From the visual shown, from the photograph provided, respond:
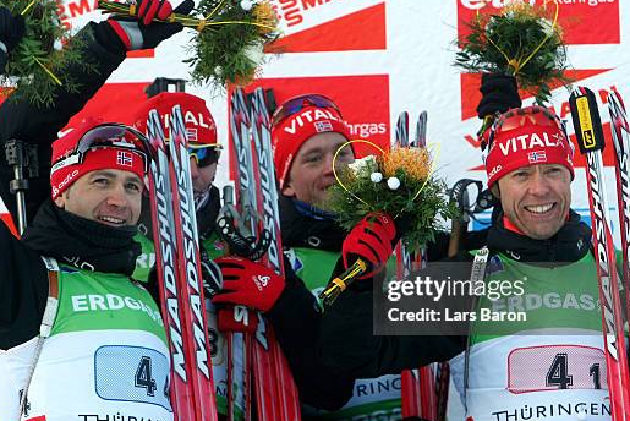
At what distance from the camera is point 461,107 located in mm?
11191

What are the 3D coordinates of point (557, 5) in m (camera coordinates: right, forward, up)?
(0.93, 10.05, 0.78)

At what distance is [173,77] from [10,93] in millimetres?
3350

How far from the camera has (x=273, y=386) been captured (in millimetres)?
9045

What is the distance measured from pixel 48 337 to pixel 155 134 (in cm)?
180

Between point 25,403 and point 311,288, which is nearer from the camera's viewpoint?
point 25,403

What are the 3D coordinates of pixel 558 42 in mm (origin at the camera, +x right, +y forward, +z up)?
(907, 9786, 627)

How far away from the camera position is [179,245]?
341 inches

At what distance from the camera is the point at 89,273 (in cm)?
776

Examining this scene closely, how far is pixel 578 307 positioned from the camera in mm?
8456

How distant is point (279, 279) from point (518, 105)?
1.40 m

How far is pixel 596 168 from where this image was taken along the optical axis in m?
8.68

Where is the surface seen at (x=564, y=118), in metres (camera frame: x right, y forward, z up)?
(1.07, 11.22, 0.39)

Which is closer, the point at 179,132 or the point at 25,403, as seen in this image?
the point at 25,403

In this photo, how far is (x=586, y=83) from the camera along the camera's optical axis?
11.2m

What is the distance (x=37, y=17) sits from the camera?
7557 millimetres

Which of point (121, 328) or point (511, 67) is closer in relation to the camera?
point (121, 328)

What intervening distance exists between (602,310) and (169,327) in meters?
1.37

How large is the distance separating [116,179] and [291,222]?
179cm

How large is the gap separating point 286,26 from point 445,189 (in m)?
2.77

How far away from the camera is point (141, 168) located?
8264 millimetres
